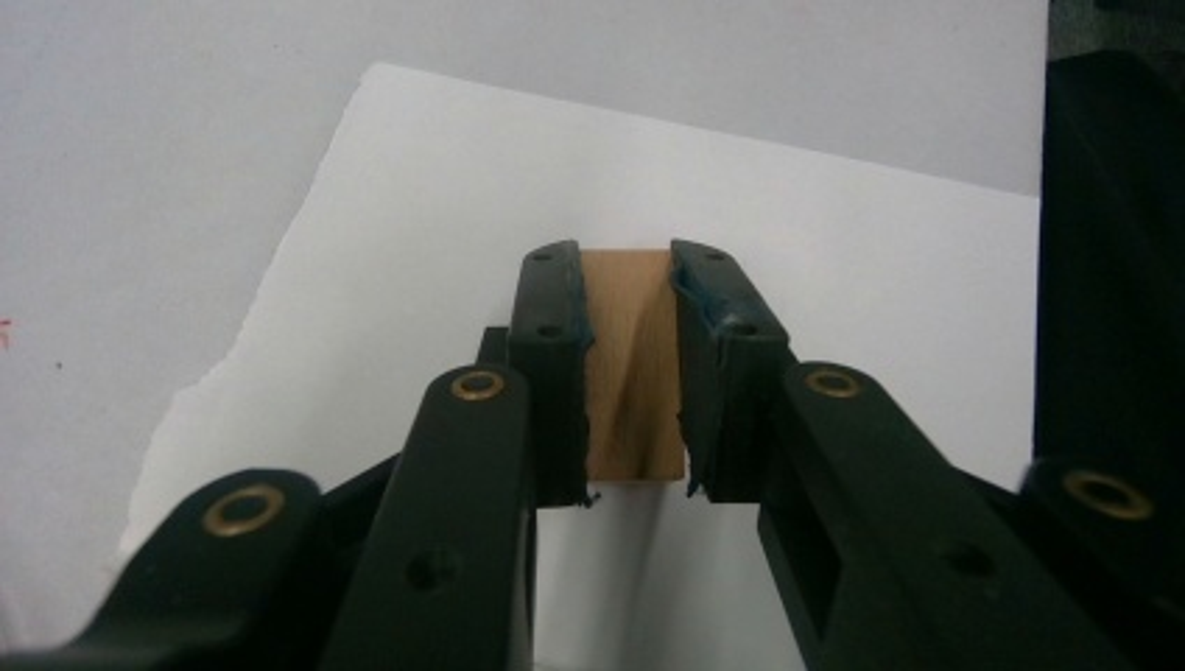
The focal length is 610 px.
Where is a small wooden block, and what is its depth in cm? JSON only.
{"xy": [630, 362], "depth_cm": 10.0}
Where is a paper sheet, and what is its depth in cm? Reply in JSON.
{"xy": [470, 174], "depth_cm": 12.3}
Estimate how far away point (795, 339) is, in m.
0.116
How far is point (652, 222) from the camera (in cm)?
12.2
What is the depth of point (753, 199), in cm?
12.3
